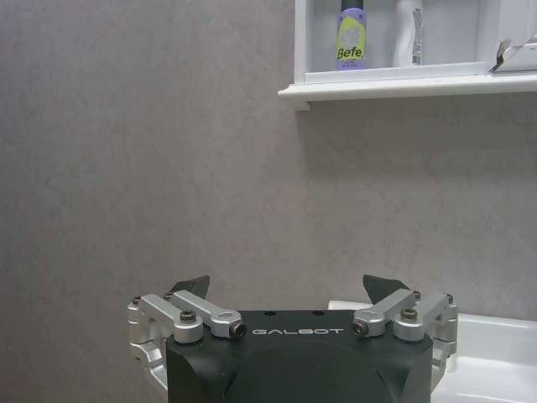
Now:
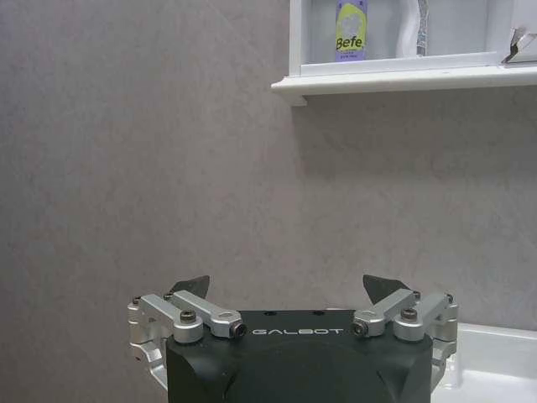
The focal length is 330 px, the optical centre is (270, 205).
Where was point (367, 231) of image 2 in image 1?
[367, 228]
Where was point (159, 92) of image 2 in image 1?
[170, 98]
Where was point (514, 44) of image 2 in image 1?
[500, 55]
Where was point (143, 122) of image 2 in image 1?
[155, 126]
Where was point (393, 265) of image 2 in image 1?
[392, 260]
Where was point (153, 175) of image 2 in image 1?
[164, 176]
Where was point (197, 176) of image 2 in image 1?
[206, 177]
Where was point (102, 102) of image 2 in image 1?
[116, 107]
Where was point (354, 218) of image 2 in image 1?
[355, 216]
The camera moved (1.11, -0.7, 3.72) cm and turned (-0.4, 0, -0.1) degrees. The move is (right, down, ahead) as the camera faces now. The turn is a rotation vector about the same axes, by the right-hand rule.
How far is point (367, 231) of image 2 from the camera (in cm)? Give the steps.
Same point in image 1: (367, 228)
Lens distortion: small
Corrected for the turn = (367, 228) rotated by (0.4, 0, 0.1) degrees = (367, 226)
Disparity in y = 226 − 231 = -5 px, too small to triangulate
Estimated depth ≈ 57.6 cm
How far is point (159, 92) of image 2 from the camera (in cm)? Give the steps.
Same point in image 1: (170, 98)
Lens distortion: small
Corrected for the turn = (170, 98) rotated by (0.4, 0, 0.1) degrees = (170, 95)
Disparity in x = 170 − 159 = 11 px
Pixels from centre = 170 − 270 = -100 px
Depth = (focal length × move right − pixels from centre × move ahead) ÷ disparity = (330 × 1.11 − (-100) × 3.72) ÷ 11 = (366.3 − (-372)) ÷ 11 = 738.3 ÷ 11 = 67.1 cm
